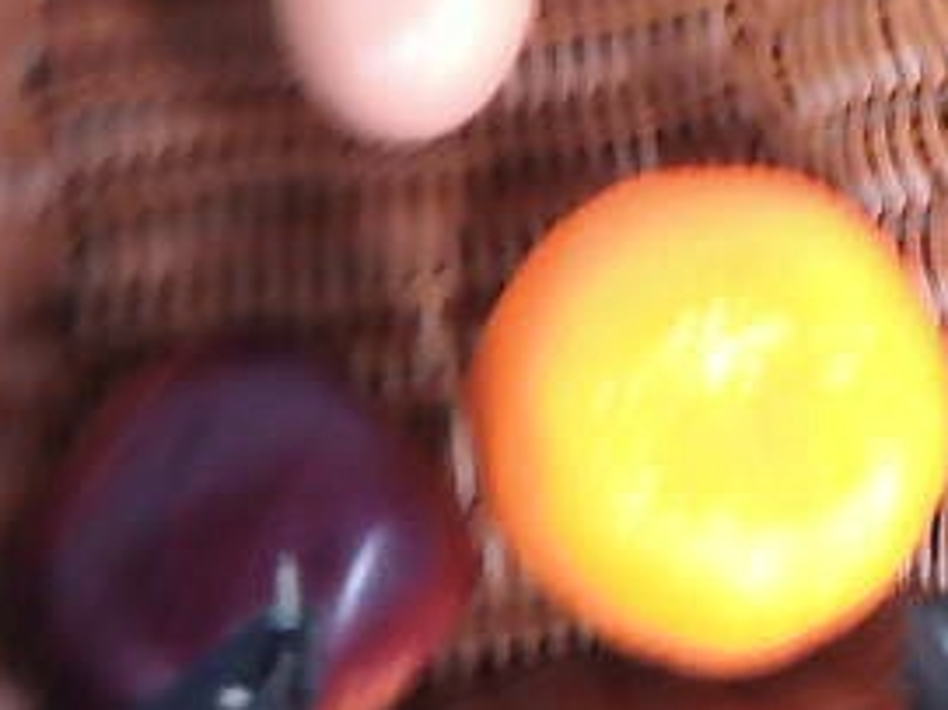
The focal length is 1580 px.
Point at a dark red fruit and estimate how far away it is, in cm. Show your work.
Position in the image: (229, 463)
Opposite edges: (78, 438), (397, 700)
Span in pixels = sqrt((397 - 78)**2 + (700 - 438)**2) = 413 px
Real span ~ 5.9 cm
Distance from the camera = focal length * real span / span in pixels = 1580 * 5.9 / 413 = 22.6 cm
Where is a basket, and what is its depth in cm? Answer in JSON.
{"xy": [43, 166], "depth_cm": 27.5}
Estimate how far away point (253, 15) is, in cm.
29.1
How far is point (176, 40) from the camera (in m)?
0.287
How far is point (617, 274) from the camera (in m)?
0.240
